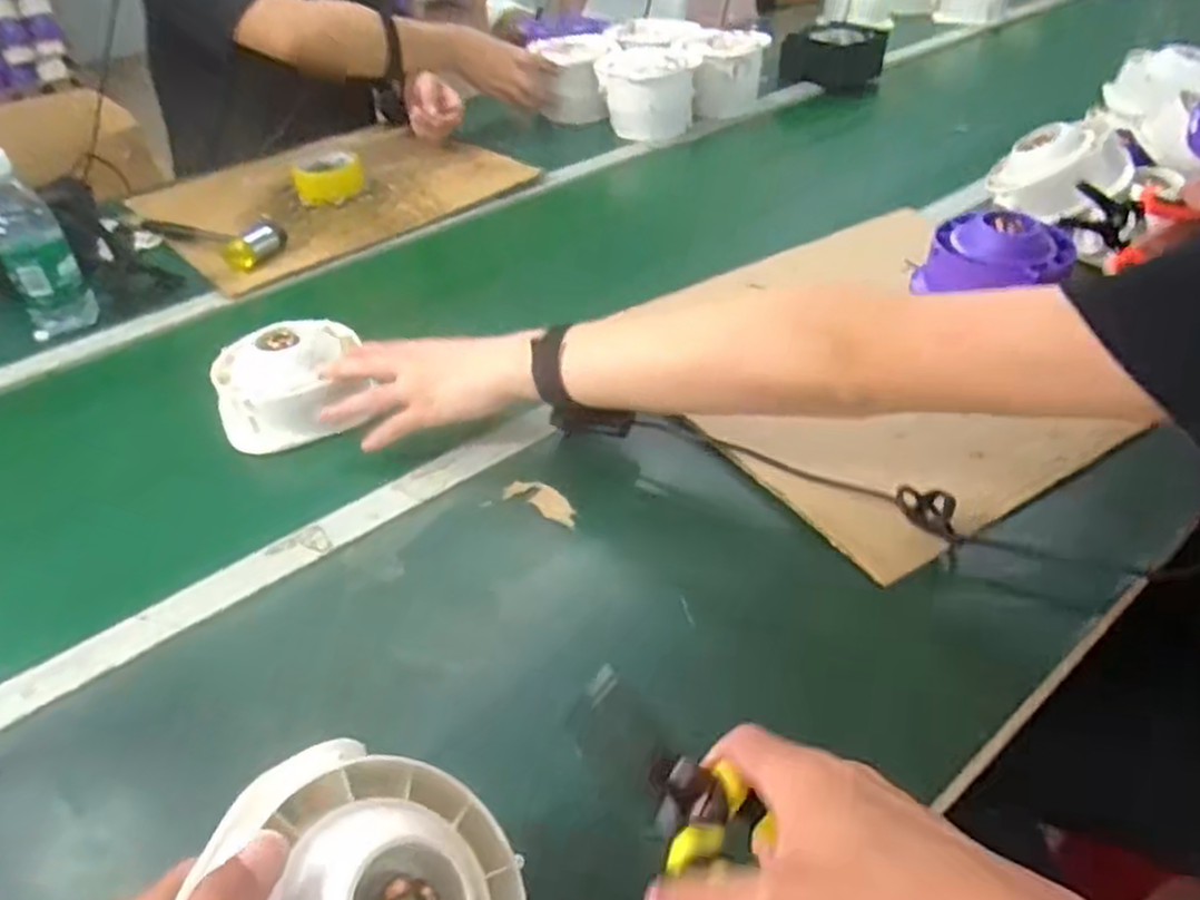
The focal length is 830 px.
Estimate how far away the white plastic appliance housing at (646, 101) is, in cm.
124.6
